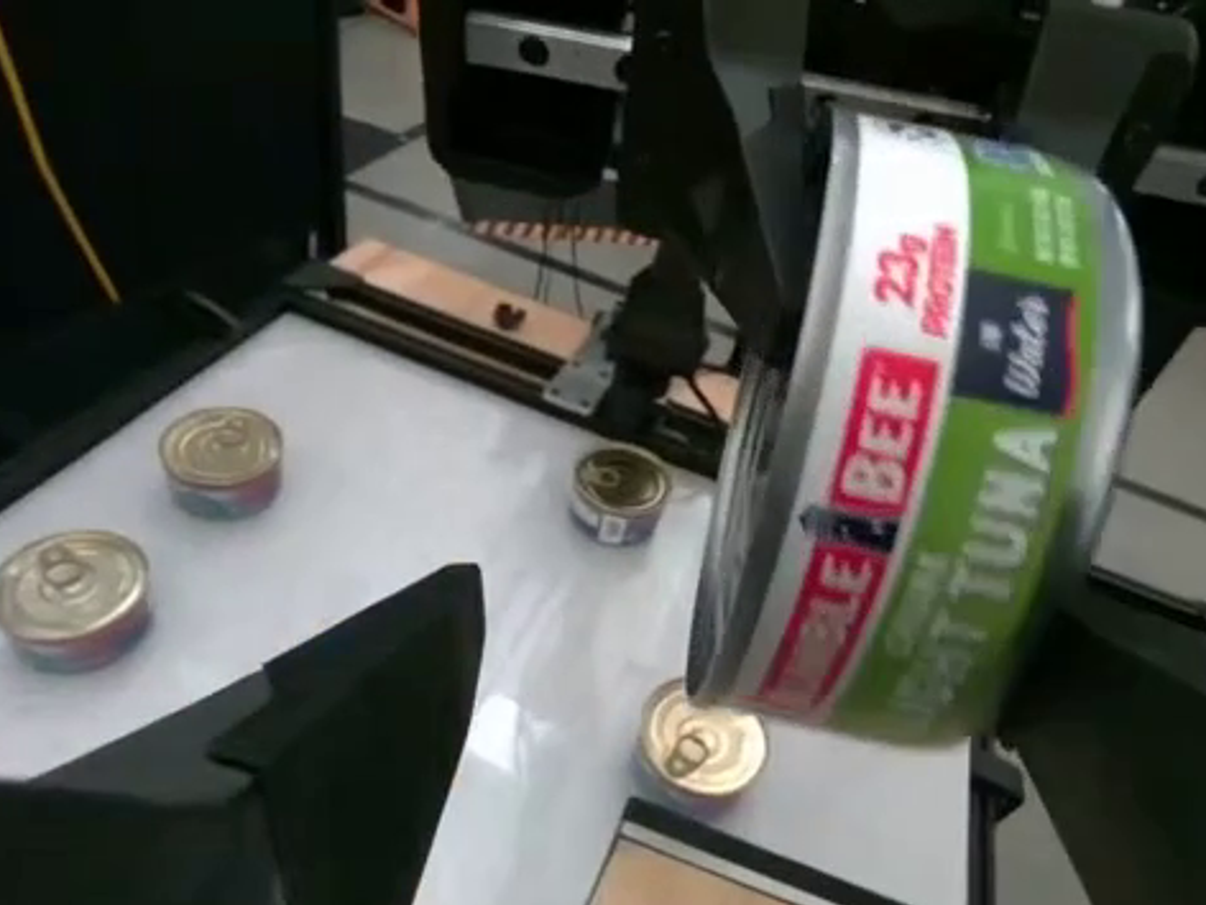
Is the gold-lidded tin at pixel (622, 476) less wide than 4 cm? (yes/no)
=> no
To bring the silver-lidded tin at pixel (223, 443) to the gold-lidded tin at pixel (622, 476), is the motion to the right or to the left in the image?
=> right
